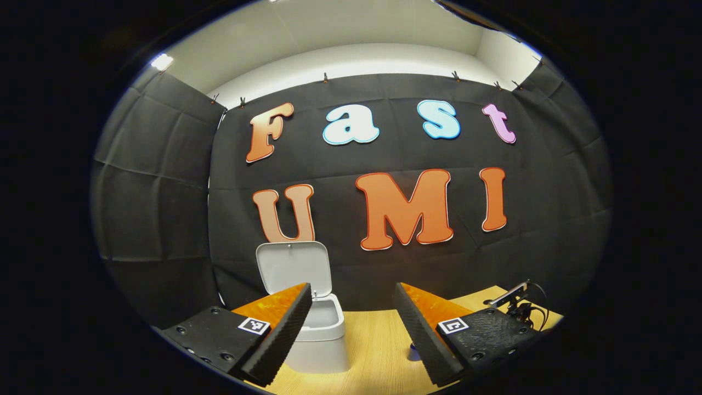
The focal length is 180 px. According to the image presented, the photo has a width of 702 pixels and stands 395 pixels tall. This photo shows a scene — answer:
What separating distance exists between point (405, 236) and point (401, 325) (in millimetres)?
481

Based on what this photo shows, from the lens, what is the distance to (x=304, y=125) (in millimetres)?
779

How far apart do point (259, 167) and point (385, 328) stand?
105.6cm

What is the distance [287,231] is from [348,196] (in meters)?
0.33

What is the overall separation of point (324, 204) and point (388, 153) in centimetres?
35.7

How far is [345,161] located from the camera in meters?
0.72

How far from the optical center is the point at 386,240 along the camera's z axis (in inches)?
26.14

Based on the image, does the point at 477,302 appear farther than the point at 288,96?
No

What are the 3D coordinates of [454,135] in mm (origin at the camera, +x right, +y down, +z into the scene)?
(482, -343, 653)

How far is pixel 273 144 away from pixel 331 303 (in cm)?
83.0

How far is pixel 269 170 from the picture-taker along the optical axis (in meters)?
0.77

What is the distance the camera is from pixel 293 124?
31.01 inches

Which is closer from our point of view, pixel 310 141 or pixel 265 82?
pixel 310 141

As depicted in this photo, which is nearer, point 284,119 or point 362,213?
point 362,213

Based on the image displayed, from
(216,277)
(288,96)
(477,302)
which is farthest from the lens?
(288,96)

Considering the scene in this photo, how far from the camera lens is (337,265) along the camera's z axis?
0.70 metres

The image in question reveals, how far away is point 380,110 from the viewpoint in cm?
72.3

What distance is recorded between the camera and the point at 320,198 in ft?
2.34

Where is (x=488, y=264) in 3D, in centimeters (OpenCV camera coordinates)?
(66.7, 34.9, 59.5)

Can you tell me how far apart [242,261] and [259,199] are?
0.38 m

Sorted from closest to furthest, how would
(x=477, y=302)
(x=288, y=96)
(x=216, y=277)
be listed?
1. (x=477, y=302)
2. (x=216, y=277)
3. (x=288, y=96)

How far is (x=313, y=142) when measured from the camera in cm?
75.8

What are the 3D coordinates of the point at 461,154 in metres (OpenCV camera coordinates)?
(0.488, -0.229, 0.637)
